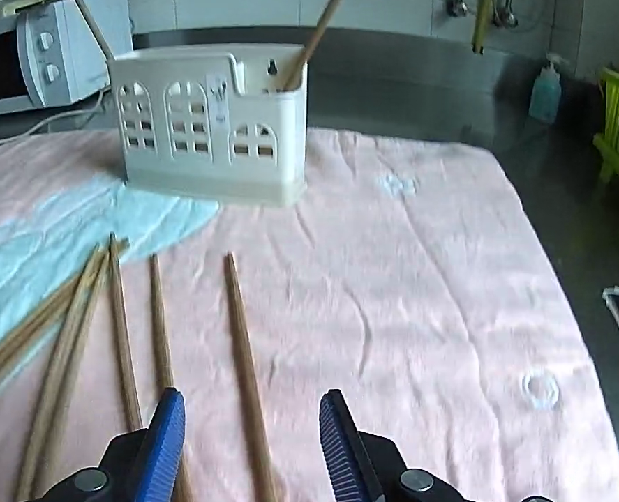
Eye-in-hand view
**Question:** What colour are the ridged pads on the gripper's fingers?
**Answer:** The ridged pads are blue.

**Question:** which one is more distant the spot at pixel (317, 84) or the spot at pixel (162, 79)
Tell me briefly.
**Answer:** The spot at pixel (317, 84), I'd say.

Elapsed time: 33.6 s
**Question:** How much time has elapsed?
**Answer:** The elapsed time is 33.6 s.

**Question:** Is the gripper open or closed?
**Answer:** The gripper is open.

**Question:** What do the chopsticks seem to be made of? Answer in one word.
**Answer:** Wood

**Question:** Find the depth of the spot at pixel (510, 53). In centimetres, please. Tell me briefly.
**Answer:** Estimated at 93.8 cm.

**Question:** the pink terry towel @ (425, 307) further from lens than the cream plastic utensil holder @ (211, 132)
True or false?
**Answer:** False

